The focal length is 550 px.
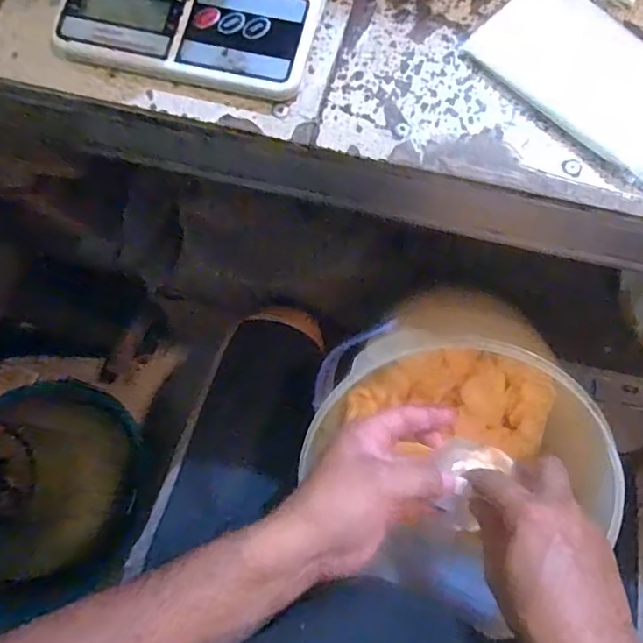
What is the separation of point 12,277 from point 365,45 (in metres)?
0.527

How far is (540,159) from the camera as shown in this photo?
29.5cm

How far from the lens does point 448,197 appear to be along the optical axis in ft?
1.629

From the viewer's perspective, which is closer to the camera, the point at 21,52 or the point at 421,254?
the point at 21,52

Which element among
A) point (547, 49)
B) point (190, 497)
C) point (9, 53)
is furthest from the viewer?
point (190, 497)

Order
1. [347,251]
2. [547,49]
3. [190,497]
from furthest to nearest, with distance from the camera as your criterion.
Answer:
[347,251], [190,497], [547,49]

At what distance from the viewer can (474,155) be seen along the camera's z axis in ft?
0.988

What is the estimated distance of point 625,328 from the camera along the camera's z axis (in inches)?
24.16

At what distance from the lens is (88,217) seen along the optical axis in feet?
2.425

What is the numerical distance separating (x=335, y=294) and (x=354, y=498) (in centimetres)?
31.6

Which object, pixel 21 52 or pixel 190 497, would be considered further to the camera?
pixel 190 497

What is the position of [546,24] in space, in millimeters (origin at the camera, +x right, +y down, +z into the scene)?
(140, -185, 304)

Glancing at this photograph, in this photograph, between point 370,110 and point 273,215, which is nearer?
point 370,110

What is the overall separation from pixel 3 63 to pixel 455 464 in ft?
1.302

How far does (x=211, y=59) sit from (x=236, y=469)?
14.42 inches

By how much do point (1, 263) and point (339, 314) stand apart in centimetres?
37.1

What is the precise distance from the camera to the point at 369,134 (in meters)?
0.311

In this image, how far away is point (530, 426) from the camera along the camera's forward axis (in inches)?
22.42

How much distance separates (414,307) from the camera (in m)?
0.604

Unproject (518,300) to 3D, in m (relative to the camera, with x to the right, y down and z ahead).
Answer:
(0.252, -0.027, 0.663)

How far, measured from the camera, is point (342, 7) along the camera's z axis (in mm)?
332

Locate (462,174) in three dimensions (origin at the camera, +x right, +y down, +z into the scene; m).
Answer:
(0.082, -0.086, 0.300)

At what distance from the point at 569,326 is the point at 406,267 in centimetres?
21.9
